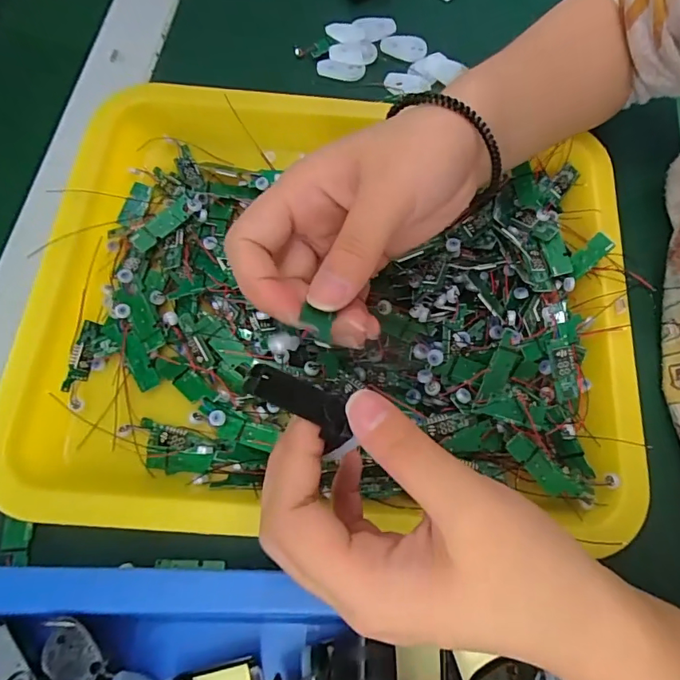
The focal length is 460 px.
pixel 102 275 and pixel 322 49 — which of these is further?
pixel 322 49

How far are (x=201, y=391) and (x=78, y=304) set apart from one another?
9.3 centimetres

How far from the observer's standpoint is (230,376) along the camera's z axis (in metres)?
0.27

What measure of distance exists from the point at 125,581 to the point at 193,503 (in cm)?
3.9

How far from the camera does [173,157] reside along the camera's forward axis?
328mm

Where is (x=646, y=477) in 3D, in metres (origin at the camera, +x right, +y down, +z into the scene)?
(0.151, 0.068, 0.218)

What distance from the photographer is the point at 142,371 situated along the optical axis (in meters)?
0.28

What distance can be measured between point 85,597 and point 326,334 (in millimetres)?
160

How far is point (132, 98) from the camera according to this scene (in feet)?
1.01

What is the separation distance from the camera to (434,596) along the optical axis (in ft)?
0.44

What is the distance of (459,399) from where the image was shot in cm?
23.9

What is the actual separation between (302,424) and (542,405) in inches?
5.92

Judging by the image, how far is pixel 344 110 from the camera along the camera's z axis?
0.980ft

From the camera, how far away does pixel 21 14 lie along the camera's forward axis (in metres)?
0.64

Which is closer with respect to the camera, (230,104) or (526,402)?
(526,402)

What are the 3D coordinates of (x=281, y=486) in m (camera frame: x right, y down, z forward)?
(-0.018, 0.046, 0.153)

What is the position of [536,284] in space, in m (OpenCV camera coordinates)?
(0.114, -0.032, 0.256)

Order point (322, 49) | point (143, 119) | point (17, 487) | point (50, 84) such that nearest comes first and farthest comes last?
point (17, 487) → point (143, 119) → point (322, 49) → point (50, 84)

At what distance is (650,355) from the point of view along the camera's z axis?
0.26 m

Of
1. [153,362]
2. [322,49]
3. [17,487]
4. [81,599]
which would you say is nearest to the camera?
[81,599]

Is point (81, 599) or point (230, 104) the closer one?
point (81, 599)

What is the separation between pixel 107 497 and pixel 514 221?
0.882 feet

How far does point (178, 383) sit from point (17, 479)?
3.25 inches
